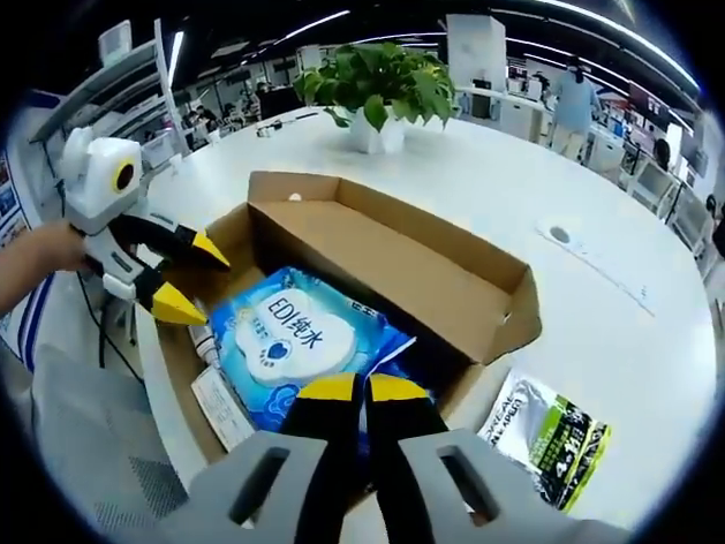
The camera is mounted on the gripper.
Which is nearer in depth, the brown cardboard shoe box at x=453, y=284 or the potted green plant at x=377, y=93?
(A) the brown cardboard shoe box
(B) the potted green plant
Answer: A
